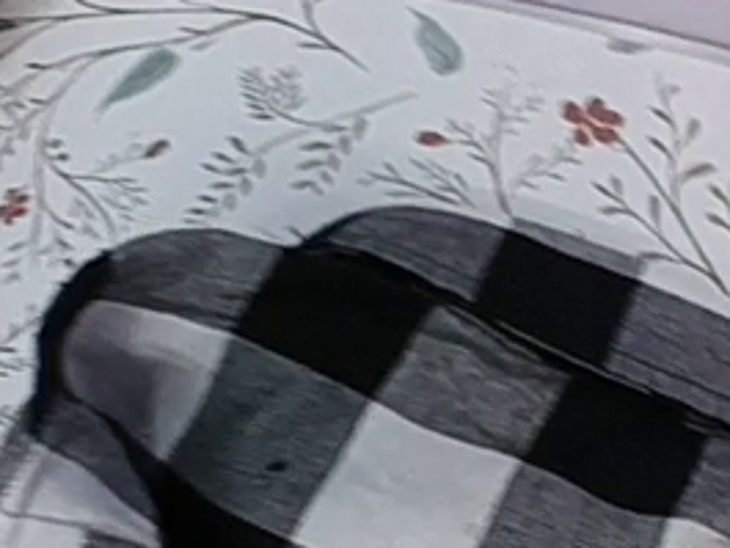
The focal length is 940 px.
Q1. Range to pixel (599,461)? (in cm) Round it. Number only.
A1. 22

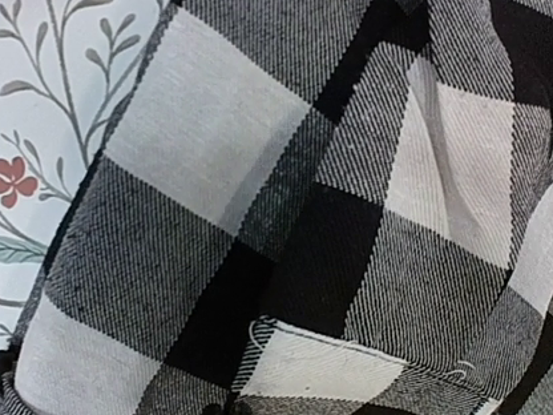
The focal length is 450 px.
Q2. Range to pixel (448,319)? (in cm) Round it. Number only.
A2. 10

